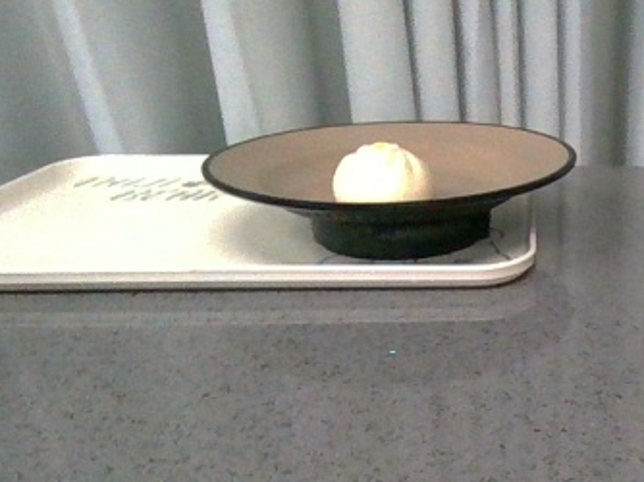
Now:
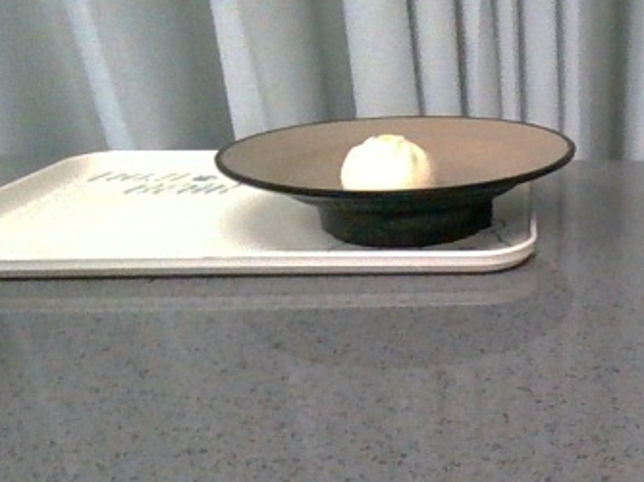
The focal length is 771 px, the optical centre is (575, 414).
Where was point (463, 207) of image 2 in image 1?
[459, 218]
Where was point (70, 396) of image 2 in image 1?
[43, 422]
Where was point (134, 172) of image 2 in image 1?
[122, 177]
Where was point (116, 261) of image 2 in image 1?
[98, 274]
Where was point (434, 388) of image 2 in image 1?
[427, 415]
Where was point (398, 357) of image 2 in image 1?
[389, 380]
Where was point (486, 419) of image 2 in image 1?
[481, 450]
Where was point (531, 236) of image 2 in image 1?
[530, 248]
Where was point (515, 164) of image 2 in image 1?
[514, 174]
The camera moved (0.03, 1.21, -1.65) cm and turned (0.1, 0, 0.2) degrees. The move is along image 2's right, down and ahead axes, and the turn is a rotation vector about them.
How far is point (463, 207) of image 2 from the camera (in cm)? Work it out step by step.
Match in image 1: (459, 218)
Lens distortion: small
Corrected for the turn = (459, 218) rotated by (-0.1, 0, -0.2) degrees = (458, 220)
Disparity in y = 220 − 207 = 13 px
Pixels from centre = 220 − 414 = -194 px
Depth = (focal length × move down − pixels from centre × move ahead) ÷ disparity = (771 × 1.21 − (-194) × (-1.65)) ÷ 13 = (932.91 − 320.1) ÷ 13 = 612.81 ÷ 13 = 47.1 cm
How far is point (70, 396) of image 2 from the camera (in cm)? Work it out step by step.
Match in image 1: (43, 422)
Lens distortion: too large to triangulate
Depth by eye ≈ 31.9 cm
